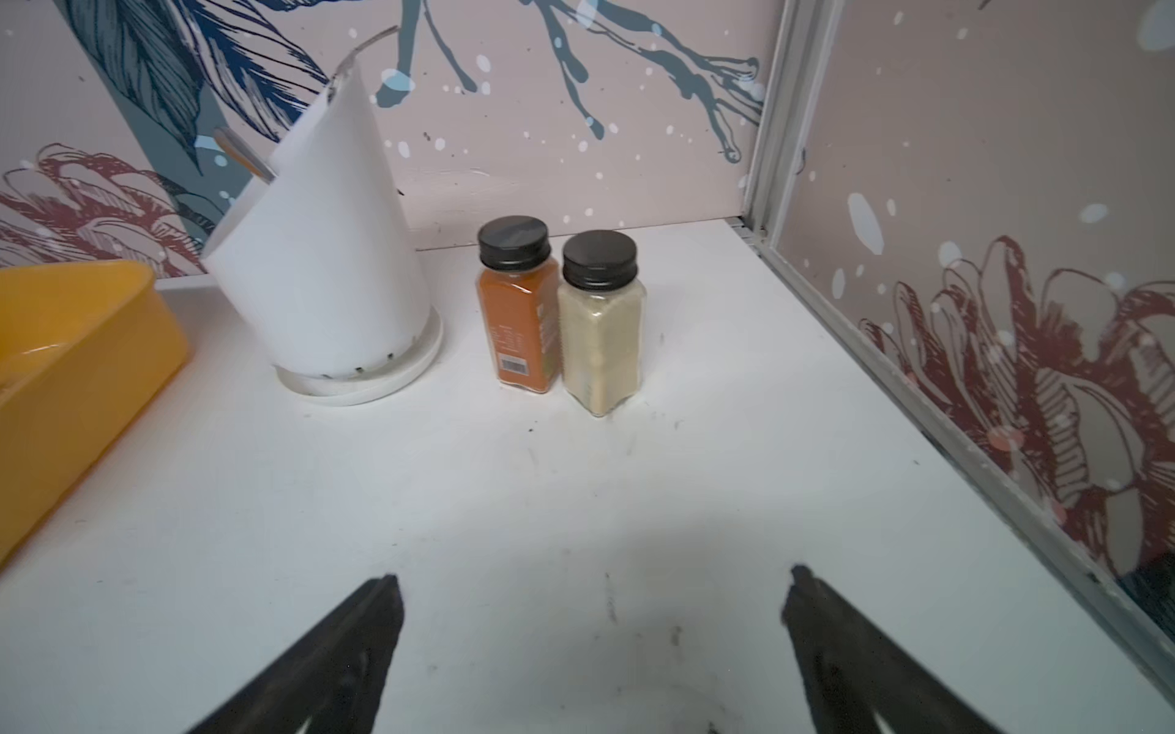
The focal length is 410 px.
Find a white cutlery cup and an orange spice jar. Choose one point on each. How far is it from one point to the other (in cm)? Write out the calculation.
White cutlery cup: at (330, 273), depth ≈ 24.9 cm
Orange spice jar: at (518, 311), depth ≈ 25.9 cm
Gap across the image ≈ 11.4 cm
Depth gap = 25.9 - 24.9 = 1.0 cm
Distance = √(gap across the image² + depth gap²) = √(11.4² + 1.0²) = 11.4 cm
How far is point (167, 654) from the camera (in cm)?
18.7
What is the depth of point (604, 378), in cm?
26.6
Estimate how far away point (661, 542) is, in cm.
22.5
